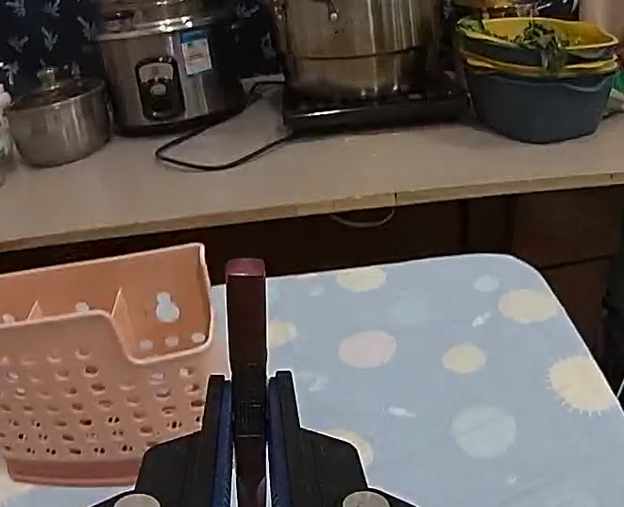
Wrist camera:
Operator: Of the basket located at (79,372) and the dark red chopstick located at (246,315), which is a longer way from the camera?
(a) the dark red chopstick (b) the basket
Robot: (b)
Operator: What's the z-distance of the spot at (478,390) from the camera?
(a) 42.2 centimeters (b) 23.1 centimeters
Robot: (a)
Operator: From the camera, how far is the spot at (244,8)?
(a) 67.6 centimeters (b) 24.0 centimeters (c) 40.3 centimeters (d) 113.4 centimeters
Robot: (d)
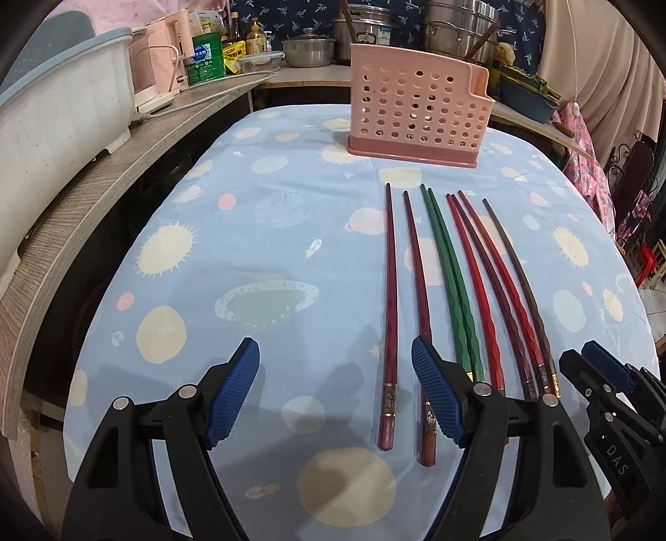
Operator: Of the pink perforated utensil holder located at (416,108) and the spot at (376,455), which is a longer way from the camera?
(a) the spot at (376,455) (b) the pink perforated utensil holder located at (416,108)
Robot: (b)
Operator: What's the z-distance of the blue planet-print tablecloth located at (249,249) from the camera?
(a) 20.6 centimeters (b) 40.4 centimeters (c) 79.2 centimeters (d) 155.4 centimeters
Robot: (a)
Operator: From the camera, how far is the spot at (257,182)?
(a) 99.4 centimeters (b) 26.5 centimeters (c) 51.3 centimeters (d) 192.7 centimeters
Robot: (b)
